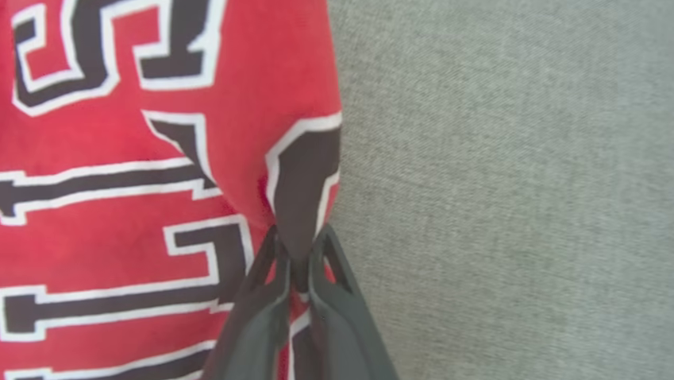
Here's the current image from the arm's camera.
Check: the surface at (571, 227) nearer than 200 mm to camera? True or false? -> True.
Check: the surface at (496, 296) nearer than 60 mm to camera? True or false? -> False.
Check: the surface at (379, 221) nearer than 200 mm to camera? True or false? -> True.
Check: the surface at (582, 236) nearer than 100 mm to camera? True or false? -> False.
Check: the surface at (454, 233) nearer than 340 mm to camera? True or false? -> True.
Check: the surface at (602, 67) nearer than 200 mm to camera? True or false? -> True.
